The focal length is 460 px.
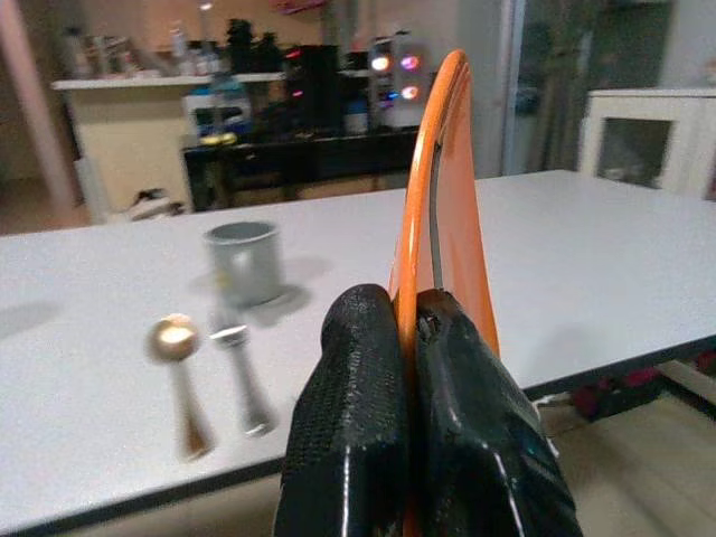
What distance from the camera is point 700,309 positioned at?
0.458 m

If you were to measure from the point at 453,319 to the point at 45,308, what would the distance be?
0.622 m

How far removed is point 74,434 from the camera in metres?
0.334

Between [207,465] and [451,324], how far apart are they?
0.287 metres

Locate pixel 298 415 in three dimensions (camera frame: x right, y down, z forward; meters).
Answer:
(-0.010, 0.022, 0.066)

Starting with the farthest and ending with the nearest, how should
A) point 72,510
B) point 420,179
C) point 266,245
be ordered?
point 266,245 > point 72,510 > point 420,179

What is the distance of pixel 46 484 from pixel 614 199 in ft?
3.111

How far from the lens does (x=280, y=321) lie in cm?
47.7

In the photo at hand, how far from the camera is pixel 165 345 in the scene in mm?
337

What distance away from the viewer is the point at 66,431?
0.339 meters

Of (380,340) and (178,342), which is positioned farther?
(178,342)

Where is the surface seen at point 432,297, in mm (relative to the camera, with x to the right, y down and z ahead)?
(12, 5, 82)

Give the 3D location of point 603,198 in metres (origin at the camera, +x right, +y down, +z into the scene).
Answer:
(0.469, -0.135, 0.884)

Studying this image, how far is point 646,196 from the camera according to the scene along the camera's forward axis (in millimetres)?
886

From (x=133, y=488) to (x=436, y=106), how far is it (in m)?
0.305

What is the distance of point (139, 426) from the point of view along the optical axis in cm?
33.7

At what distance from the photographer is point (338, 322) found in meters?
0.078

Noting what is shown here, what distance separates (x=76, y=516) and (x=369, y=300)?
299 mm

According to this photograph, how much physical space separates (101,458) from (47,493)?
3.4 cm

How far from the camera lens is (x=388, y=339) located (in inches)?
2.84

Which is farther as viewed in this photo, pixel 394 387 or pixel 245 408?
pixel 245 408

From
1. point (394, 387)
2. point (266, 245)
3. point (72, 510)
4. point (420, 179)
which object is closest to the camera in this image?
point (394, 387)

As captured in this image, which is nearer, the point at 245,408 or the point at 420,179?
the point at 420,179
